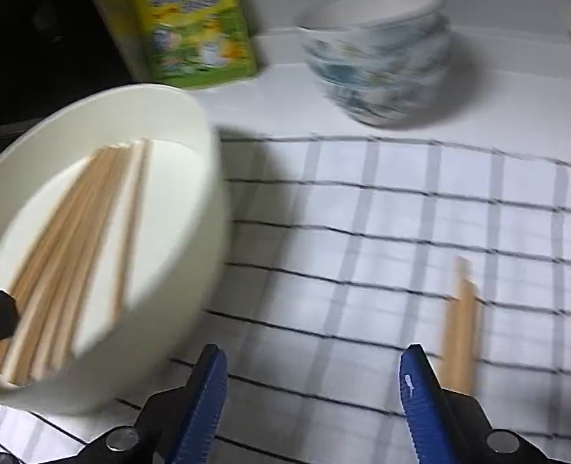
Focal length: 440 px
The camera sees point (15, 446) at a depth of 25.1 centimeters.
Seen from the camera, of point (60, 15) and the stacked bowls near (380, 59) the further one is point (60, 15).
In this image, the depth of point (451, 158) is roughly 28.8 centimeters.
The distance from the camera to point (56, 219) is 35.7 centimeters.
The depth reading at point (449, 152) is 29.0 centimeters.
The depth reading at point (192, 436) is 8.2 centimeters.
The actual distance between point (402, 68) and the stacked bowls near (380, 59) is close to 1.9 centimeters.
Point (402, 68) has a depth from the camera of 29.3 centimeters.
